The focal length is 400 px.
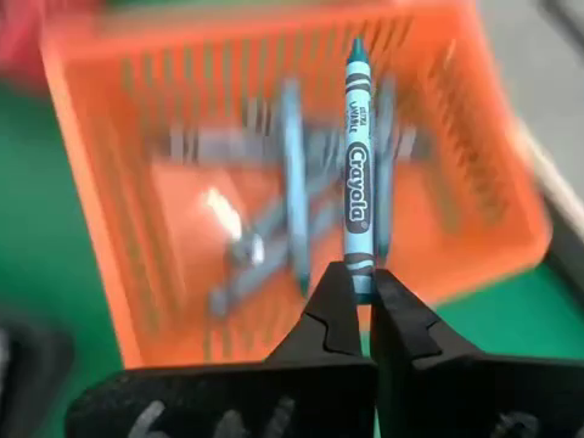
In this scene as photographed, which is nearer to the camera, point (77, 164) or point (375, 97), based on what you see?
point (77, 164)

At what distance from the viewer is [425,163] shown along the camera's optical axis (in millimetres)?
192

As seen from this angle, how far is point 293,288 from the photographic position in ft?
0.586

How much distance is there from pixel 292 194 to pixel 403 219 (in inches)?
2.39

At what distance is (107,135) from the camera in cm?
14.5

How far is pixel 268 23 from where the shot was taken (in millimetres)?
143

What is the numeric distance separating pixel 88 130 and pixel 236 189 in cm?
6.8

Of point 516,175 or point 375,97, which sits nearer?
point 516,175

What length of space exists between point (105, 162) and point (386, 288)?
0.343ft

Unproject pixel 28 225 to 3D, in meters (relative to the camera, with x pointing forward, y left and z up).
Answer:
(0.171, 0.108, -0.003)

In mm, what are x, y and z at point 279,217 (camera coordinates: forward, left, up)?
(182, 5, 1)

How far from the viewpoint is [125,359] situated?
0.417ft

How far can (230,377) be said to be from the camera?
3.6cm

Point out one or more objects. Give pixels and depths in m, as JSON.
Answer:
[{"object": "orange tray", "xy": [271, 170], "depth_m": 0.189}, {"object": "blue crayon", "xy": [355, 183], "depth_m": 0.113}]

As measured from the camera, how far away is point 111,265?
0.130m

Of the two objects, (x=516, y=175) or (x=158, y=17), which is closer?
(x=516, y=175)

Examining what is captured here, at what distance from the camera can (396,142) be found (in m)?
0.195

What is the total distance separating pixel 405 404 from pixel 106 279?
0.335ft
